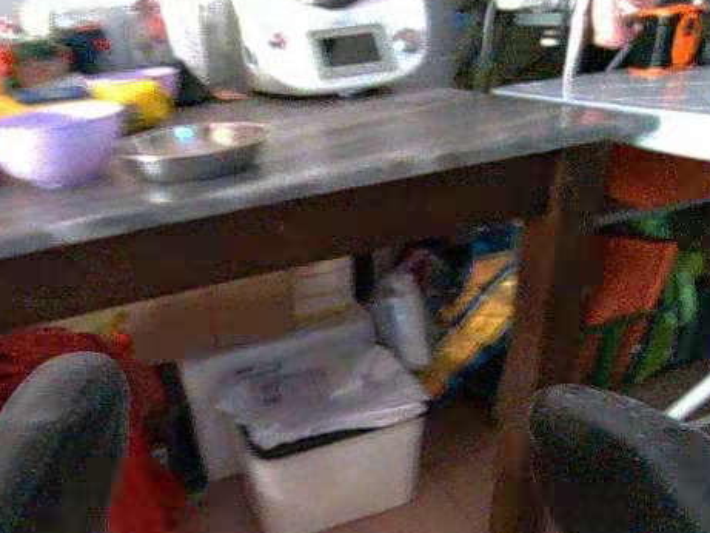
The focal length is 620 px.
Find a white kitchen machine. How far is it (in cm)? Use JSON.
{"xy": [277, 42], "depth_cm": 90.3}
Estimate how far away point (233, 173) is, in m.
0.589
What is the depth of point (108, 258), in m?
0.551
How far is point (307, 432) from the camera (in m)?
1.003
